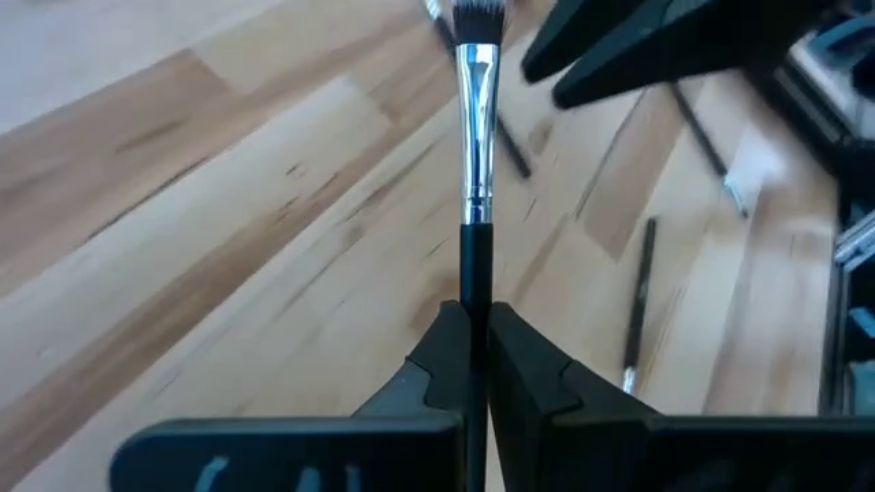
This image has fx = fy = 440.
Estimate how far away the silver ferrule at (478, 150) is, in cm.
9.3
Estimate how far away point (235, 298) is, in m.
0.16
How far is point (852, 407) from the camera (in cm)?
32.4
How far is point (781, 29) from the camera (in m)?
0.14
